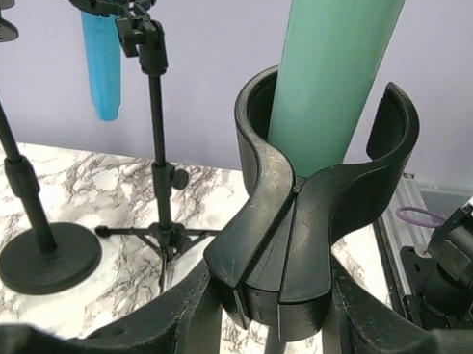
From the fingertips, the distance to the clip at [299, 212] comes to 0.04 m.
